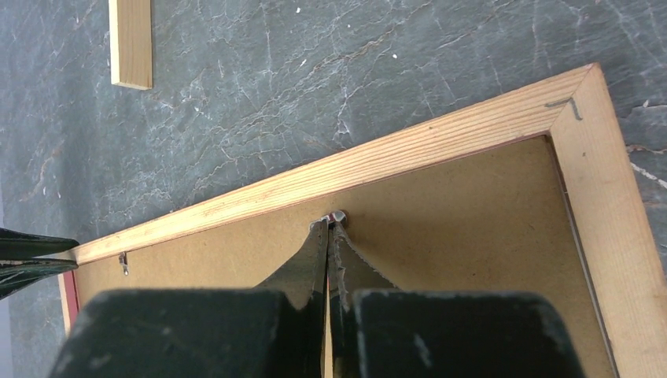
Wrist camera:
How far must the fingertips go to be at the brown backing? around 2.1 inches
